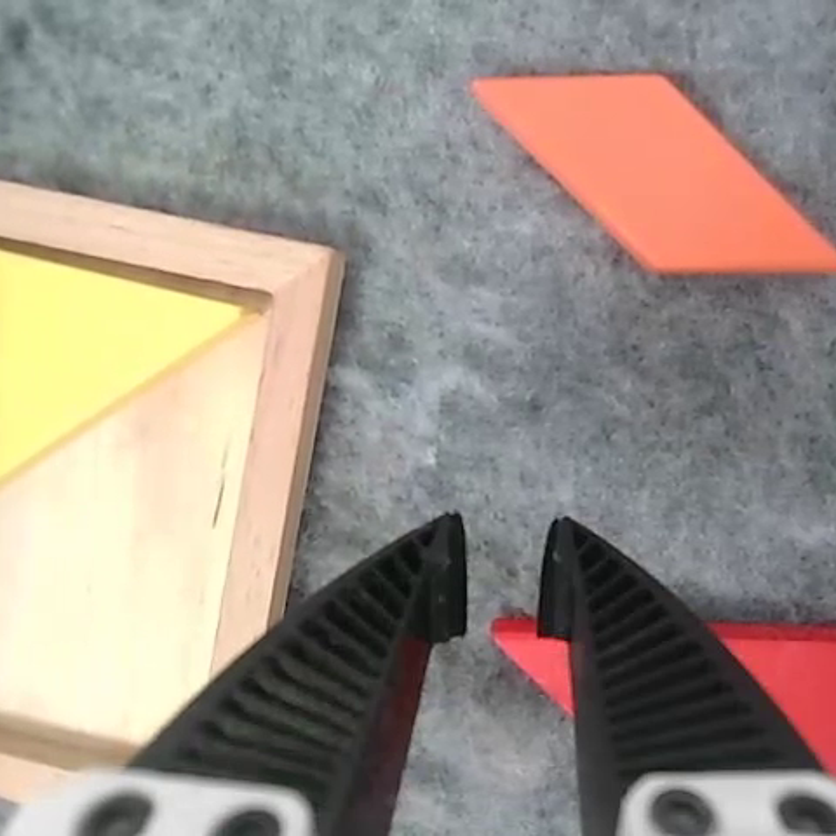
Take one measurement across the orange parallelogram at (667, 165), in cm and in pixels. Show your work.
True size ≈ 2.6 cm
Opposite edges: (604, 229), (711, 122)
Apparent size = sqrt((711 - 604)^2 + (229 - 122)^2) = 151 px
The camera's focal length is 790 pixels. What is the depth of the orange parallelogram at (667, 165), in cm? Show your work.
Distance = focal length * true size / apparent size = 790 * 2.6 / 151 = 13.6 cm
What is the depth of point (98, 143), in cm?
15.8
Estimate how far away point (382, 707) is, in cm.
8.8
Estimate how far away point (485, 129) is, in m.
0.15
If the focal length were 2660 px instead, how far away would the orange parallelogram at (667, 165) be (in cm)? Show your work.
Distance = focal length * true size / apparent size = 2660 * 2.6 / 151 = 45.8 cm
